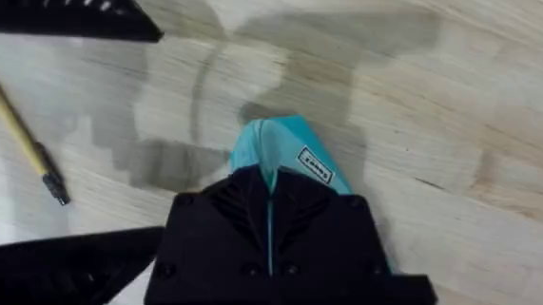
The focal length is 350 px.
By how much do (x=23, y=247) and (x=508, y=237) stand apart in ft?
1.23

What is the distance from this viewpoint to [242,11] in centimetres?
29.4

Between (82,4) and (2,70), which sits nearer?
(82,4)

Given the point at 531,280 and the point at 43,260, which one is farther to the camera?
the point at 531,280

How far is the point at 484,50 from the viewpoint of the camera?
293mm

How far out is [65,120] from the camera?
32.0 cm

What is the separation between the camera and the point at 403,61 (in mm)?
297

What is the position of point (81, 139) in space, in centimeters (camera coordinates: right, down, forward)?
(-17.8, -1.3, 32.4)

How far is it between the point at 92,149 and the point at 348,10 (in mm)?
262

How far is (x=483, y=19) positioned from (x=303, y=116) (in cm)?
16.7

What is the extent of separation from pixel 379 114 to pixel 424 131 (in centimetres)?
4.3

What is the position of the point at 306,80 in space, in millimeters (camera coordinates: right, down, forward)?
(31, -63, 304)

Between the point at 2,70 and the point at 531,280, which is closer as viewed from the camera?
the point at 2,70

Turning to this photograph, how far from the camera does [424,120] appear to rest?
1.008 feet

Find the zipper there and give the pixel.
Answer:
[268,178]

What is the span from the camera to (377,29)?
0.29 meters

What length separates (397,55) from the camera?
0.972 feet

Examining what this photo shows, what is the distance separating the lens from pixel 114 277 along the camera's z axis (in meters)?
0.16
